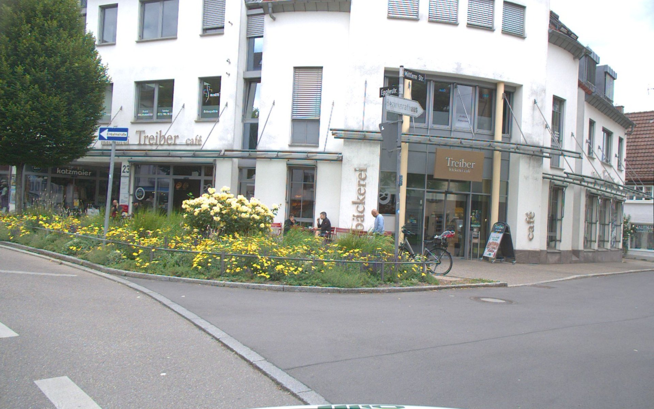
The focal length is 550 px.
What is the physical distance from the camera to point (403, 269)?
12134 mm

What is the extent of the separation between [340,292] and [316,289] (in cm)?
40

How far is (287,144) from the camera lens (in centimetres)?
1983

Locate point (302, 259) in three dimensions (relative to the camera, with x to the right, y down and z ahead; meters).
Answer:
(-0.57, 1.05, 10.45)

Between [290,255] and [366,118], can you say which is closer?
[290,255]

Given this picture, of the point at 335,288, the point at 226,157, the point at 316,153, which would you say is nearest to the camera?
the point at 335,288

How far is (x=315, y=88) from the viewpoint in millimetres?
19706

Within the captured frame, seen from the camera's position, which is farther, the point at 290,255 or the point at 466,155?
the point at 466,155

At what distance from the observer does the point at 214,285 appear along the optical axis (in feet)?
29.8

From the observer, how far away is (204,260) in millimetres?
10073

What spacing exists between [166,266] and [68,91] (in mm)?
10163

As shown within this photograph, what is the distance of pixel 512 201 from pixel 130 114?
15628 mm

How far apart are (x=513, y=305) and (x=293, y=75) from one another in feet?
42.7

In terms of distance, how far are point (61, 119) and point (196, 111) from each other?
17.3ft

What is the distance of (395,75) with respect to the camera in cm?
1947

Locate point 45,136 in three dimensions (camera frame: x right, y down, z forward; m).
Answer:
(-9.59, -2.07, 18.36)

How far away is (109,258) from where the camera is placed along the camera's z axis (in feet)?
35.7

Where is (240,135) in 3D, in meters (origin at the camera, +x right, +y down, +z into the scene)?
(-3.48, -2.40, 20.99)

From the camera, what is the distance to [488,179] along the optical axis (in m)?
20.5

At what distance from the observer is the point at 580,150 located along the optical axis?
24.3 metres

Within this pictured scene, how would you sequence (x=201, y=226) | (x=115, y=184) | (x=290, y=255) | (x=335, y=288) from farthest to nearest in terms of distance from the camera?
(x=115, y=184), (x=201, y=226), (x=290, y=255), (x=335, y=288)

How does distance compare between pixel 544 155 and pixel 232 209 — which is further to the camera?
pixel 544 155

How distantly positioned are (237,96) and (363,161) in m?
5.53
